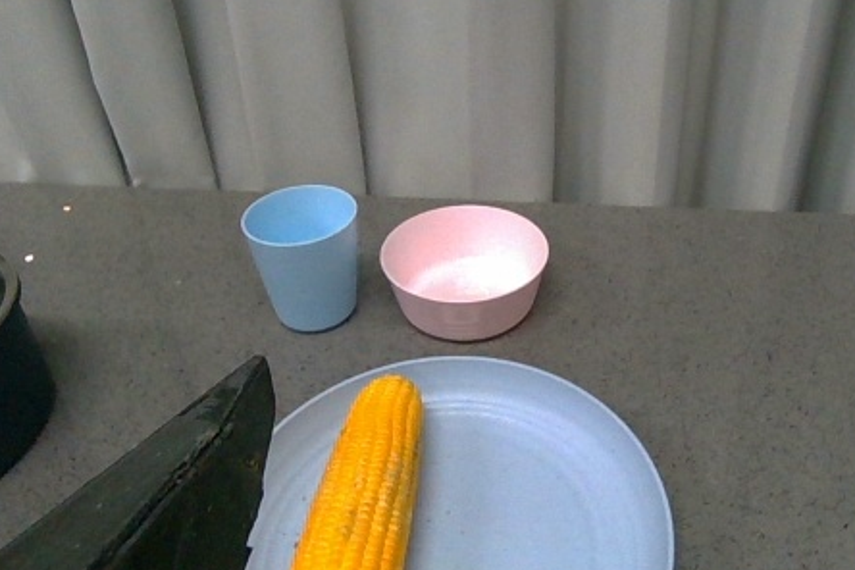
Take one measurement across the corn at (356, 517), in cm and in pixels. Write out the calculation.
Real size ≈ 4.7 cm
Edge pixels: (310, 510), (409, 527)
Apparent size = sqrt((409 - 310)^2 + (527 - 510)^2) = 100 px
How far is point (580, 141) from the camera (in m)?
0.701
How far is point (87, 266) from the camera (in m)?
0.620
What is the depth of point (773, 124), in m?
0.662
